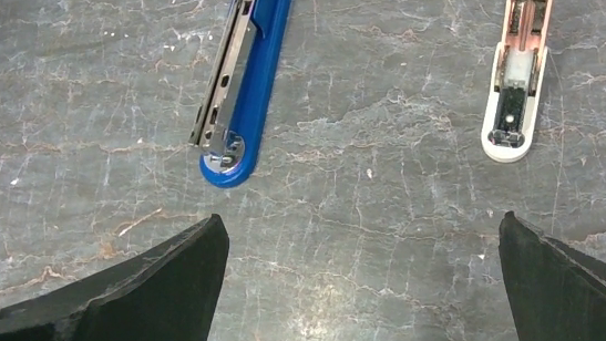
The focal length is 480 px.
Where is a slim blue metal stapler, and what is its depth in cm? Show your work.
Location: (226, 133)
Edges: (222, 37), (280, 51)
Span in the image = √((280 − 222)² + (51 − 37)²) = 60 px
True span ≈ 3.8 cm
Distance from the camera = focal length × true span ÷ span in the image = 480 × 3.8 ÷ 60 = 30.4 cm
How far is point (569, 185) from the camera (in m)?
0.256
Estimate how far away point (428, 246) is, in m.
0.263
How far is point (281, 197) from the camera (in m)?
0.293
